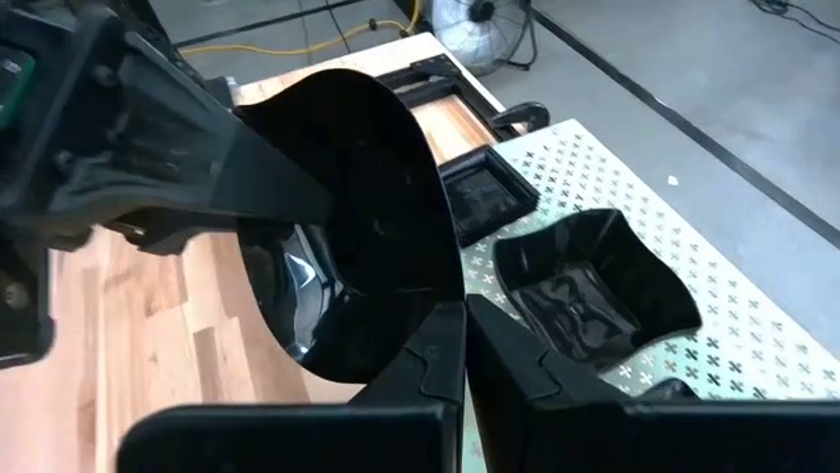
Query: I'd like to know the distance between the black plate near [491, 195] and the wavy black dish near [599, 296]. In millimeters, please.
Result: 97 mm
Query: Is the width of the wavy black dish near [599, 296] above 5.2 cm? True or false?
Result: True
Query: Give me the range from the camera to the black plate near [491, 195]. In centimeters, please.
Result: Estimated at 29.7 cm.
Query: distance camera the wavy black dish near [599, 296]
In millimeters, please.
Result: I'd estimate 252 mm.
